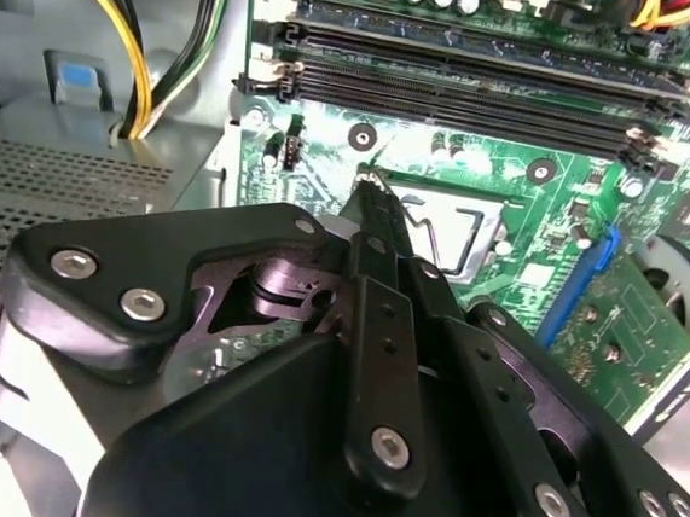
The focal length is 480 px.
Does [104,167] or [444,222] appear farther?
[444,222]

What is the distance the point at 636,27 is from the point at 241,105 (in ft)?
0.467

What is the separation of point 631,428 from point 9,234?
218 mm

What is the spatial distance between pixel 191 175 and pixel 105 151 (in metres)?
0.035

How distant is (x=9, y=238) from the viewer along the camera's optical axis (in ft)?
0.422

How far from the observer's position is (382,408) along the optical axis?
0.230ft

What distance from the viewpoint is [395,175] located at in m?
0.202

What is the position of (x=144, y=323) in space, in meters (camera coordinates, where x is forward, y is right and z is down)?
(0.068, -0.029, 0.009)

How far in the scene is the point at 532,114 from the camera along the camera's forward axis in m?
0.179

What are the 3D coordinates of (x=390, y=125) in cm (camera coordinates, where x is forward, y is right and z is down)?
(18.9, 1.8, -5.3)

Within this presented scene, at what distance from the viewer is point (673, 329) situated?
6.35 inches

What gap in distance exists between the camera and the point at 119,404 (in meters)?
0.067

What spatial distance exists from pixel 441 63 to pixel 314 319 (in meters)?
0.107

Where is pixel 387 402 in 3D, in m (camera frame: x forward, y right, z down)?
(0.071, 0.006, 0.021)

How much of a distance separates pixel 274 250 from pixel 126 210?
0.229 ft

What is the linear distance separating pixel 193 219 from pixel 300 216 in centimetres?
2.9

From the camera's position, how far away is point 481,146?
0.192 m

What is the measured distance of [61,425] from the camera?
69 mm

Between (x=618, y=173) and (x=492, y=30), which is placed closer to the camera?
(x=492, y=30)

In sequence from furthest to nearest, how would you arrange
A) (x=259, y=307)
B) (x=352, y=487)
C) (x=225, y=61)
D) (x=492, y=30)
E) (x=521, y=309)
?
(x=521, y=309) > (x=225, y=61) > (x=492, y=30) > (x=259, y=307) > (x=352, y=487)

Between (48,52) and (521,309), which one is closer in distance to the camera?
(48,52)

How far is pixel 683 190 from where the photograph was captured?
19.7 cm

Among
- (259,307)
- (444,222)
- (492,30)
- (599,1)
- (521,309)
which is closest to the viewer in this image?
(259,307)
